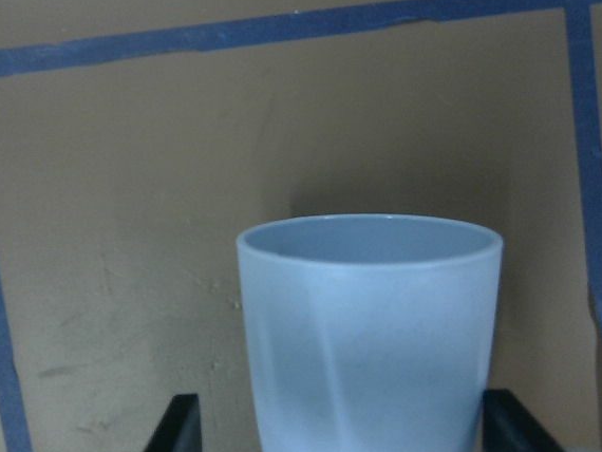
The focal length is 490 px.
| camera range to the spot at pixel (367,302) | 12 cm |
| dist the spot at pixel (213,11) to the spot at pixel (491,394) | 16 cm |
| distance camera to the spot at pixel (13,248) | 19 cm |
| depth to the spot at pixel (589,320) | 20 cm |
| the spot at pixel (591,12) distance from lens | 19 cm |
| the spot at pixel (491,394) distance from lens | 14 cm |
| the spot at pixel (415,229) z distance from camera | 18 cm |
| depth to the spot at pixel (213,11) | 18 cm |
